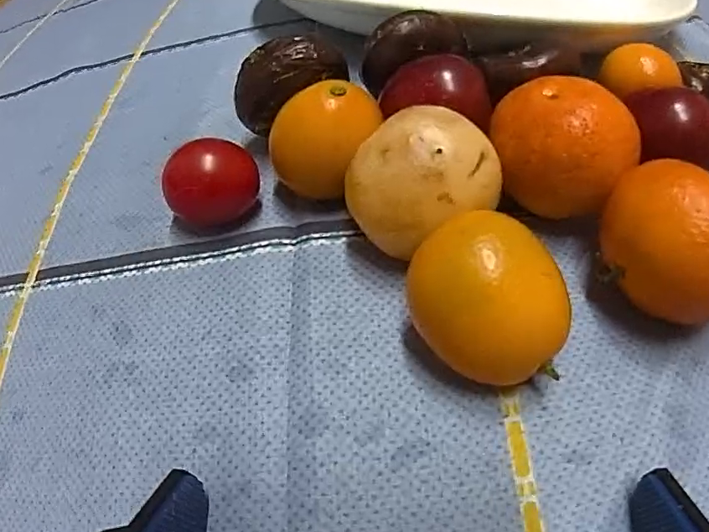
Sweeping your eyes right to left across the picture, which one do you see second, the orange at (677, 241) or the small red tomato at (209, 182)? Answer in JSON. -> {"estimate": "the small red tomato"}
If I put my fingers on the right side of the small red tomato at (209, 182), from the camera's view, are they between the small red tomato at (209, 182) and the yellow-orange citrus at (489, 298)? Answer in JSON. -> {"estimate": "yes"}
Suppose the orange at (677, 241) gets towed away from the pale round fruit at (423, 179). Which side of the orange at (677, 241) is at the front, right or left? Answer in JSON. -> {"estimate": "right"}
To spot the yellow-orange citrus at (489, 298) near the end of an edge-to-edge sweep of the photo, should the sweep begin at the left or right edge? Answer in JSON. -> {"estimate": "left"}
